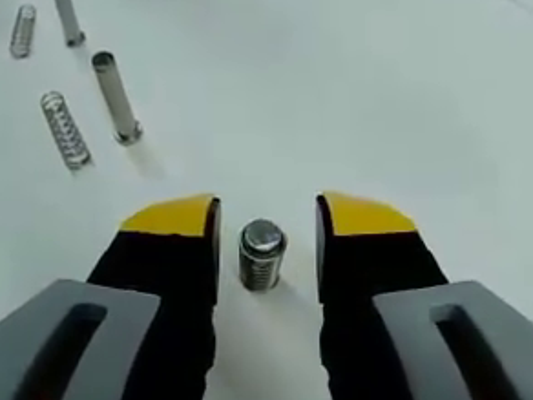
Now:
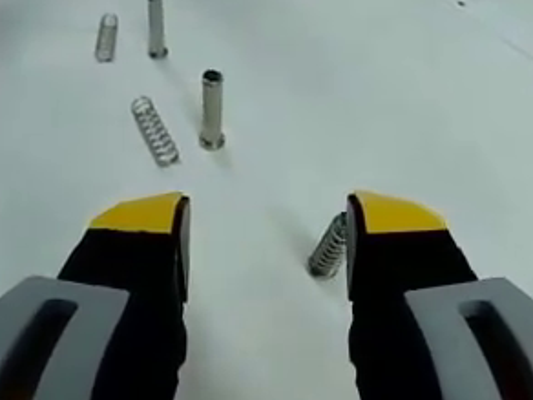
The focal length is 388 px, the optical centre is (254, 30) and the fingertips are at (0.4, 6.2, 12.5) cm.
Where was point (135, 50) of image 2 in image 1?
[53, 40]
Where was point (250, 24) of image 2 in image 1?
out of view
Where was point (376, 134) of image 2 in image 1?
[329, 102]
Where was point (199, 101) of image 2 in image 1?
[99, 90]
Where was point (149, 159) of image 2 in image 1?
[60, 161]
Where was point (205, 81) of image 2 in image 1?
[95, 66]
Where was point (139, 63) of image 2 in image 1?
[56, 54]
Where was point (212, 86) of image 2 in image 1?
[104, 71]
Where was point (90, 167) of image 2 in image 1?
[10, 175]
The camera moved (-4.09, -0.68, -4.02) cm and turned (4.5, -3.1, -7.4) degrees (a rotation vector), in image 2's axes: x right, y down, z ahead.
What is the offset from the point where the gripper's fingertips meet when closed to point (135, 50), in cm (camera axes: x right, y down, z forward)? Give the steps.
Match in image 1: (53, 40)
Lens distortion: too large to triangulate
Estimated depth ≈ 31.9 cm
Right of the camera ≈ -10.0 cm
Down from the camera ≈ 1.7 cm
Offset = (right, down, depth) - fingertips = (-10.0, 1.7, 31.9) - (0.4, 6.2, 12.5) = (-10.4, -4.5, 19.4) cm
Between the fingers? no
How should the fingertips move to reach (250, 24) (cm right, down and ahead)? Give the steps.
Match in image 1: out of view, so can't triangulate
Estimated depth ≈ 36.9 cm
Right of the camera = (x - centre x) * depth / focal length = (250 - 254) * 36.9 / 388 = -0.4 cm
Down from the camera = (y - centre y) * depth / focal length = (24 - 30) * 36.9 / 388 = -0.6 cm
Offset = (right, down, depth) - fingertips = (-0.4, -0.6, 36.9) - (0.4, 6.2, 12.5) = (-0.8, -6.8, 24.4) cm
Between the fingers? no
